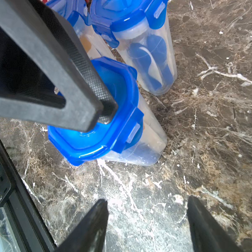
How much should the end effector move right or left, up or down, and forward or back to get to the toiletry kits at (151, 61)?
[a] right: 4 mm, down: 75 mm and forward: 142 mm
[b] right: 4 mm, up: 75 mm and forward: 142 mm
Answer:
b
